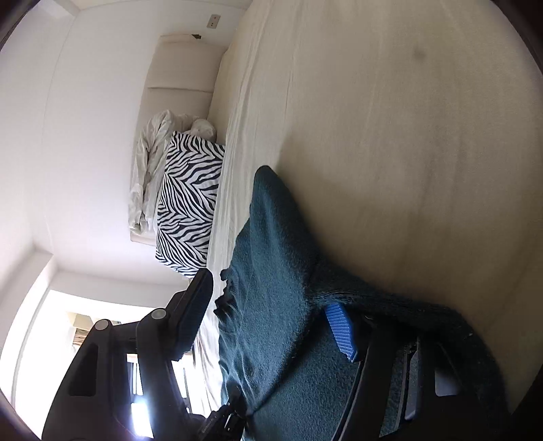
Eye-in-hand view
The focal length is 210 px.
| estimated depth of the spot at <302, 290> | 0.111 m. |
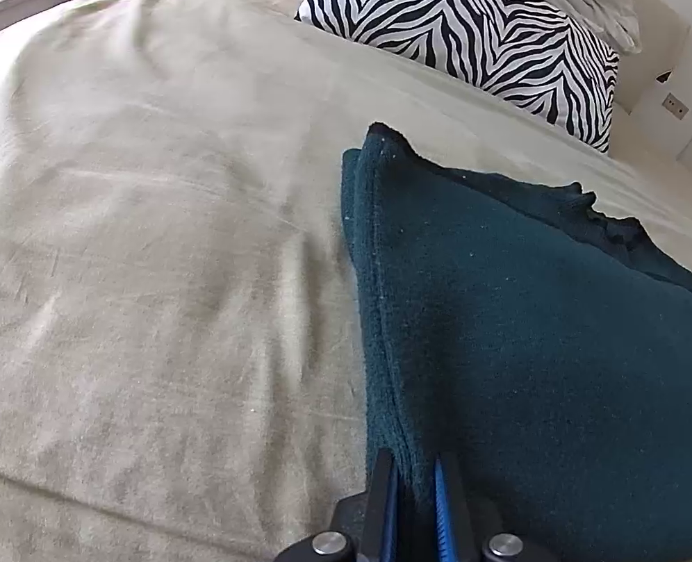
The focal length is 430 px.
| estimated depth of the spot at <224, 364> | 0.134 m. |
